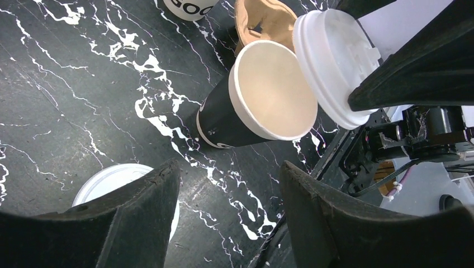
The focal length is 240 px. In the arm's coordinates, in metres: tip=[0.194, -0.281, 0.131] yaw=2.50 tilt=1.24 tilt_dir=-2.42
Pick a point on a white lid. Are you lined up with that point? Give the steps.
White lid: pixel (121, 174)
Where the gripper would land if it went straight down: (169, 183)
Offset right in the picture ~ -0.050 m
Offset up in the picture ~ 0.003 m
Picture right, in the arm's axes = (cos(yaw), sin(yaw)) = (cos(2.50), sin(2.50)) = (-0.801, 0.598)
Picture up, in the arm's axes = (-sin(yaw), cos(yaw)) = (-0.598, -0.801)
Move = offset right * picture right + offset up * picture up = -0.050 * (-0.801, 0.598) + 0.003 * (-0.598, -0.801) = (0.038, -0.032) m
New position = tip + move = (0.194, -0.281) + (0.038, -0.032) = (0.232, -0.313) m
Length of the move = sqrt(0.038**2 + (-0.032)**2) = 0.050 m
Lined up (within 0.02 m)? 0.050 >= 0.02, so no
